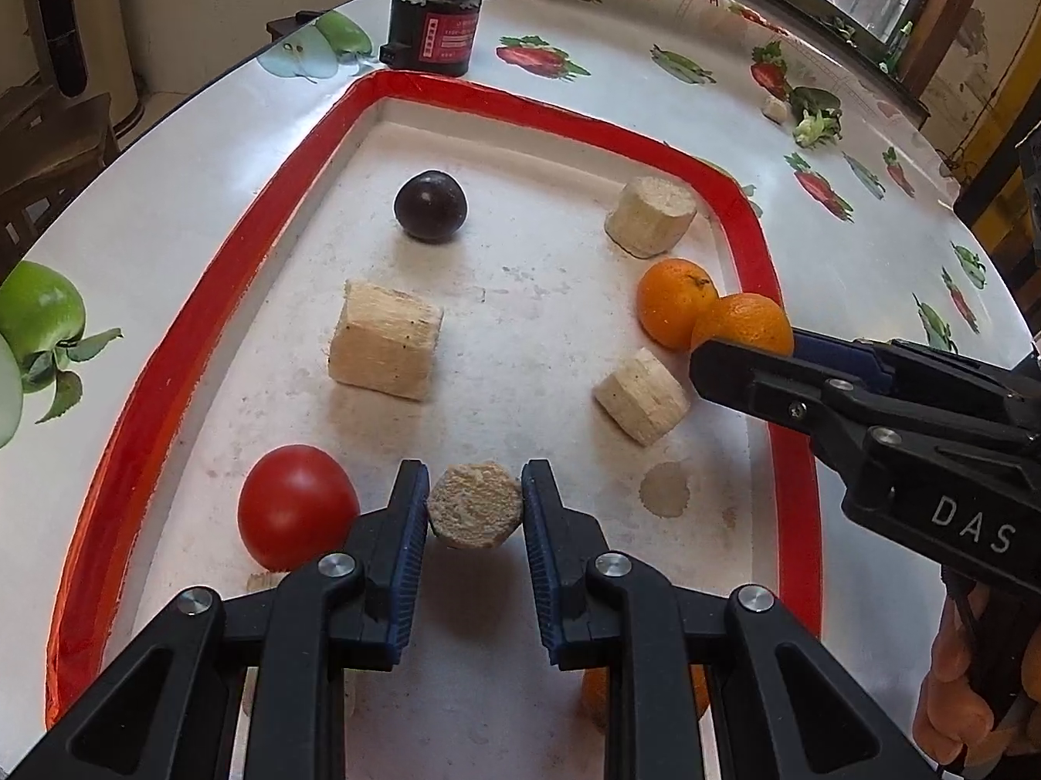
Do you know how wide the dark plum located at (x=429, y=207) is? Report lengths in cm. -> ~2.8 centimetres
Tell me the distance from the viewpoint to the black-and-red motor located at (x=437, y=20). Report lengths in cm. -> ~23.9 centimetres
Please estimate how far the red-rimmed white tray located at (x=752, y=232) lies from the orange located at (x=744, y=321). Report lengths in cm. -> ~10.6 centimetres
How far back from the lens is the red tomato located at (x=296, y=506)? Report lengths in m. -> ~0.102 metres
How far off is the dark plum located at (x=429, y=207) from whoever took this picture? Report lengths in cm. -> ~17.3 centimetres
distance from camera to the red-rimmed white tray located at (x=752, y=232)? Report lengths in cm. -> ~20.3 centimetres
